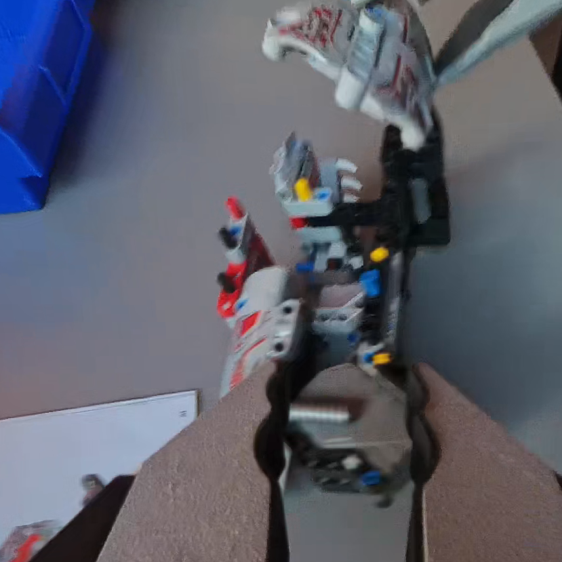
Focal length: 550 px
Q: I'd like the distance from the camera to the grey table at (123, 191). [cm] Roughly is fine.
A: Approximately 36 cm.
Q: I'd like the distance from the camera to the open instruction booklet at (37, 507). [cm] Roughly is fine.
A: I'd say 23 cm.
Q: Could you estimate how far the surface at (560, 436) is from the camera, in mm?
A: Maybe 206 mm.
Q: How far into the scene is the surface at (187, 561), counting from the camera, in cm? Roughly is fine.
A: Somewhere near 7 cm.
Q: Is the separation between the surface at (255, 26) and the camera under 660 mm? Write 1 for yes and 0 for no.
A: 1
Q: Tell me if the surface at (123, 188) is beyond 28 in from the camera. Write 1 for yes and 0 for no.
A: 0
